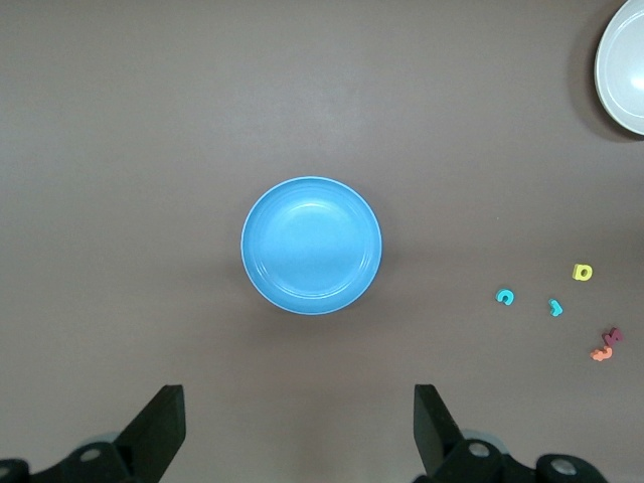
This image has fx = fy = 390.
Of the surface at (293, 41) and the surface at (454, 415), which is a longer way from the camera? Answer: The surface at (454, 415).
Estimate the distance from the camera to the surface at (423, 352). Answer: 606 mm.
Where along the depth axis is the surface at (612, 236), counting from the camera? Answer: 582 mm.
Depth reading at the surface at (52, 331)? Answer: 584 mm.
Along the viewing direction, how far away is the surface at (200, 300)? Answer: 582 mm.
